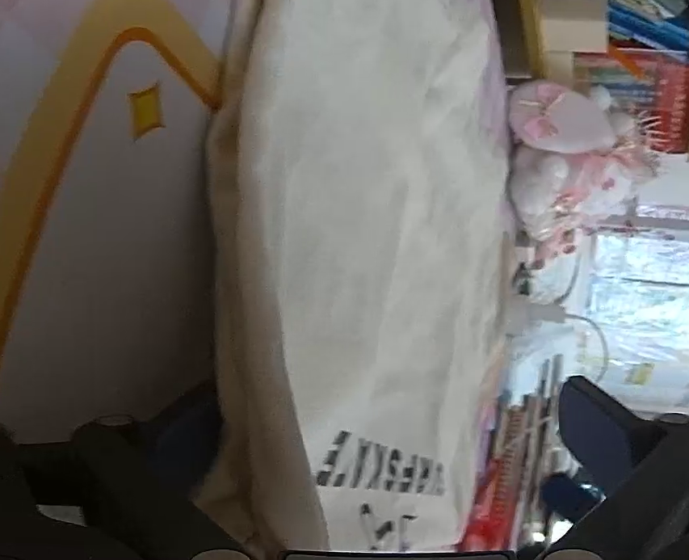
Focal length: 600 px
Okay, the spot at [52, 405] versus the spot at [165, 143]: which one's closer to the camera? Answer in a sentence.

The spot at [52, 405] is nearer the lens.

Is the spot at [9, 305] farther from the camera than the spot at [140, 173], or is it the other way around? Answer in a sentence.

The spot at [140, 173] is farther.

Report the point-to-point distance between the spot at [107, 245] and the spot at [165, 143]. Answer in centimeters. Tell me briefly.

Roughly 3.1 cm.

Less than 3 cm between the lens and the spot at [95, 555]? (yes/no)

No

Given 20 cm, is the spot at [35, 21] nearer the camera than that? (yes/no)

Yes

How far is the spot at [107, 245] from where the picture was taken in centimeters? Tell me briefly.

Approximately 13.0 cm.

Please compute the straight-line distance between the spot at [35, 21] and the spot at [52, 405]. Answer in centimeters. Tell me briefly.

~7.9 cm

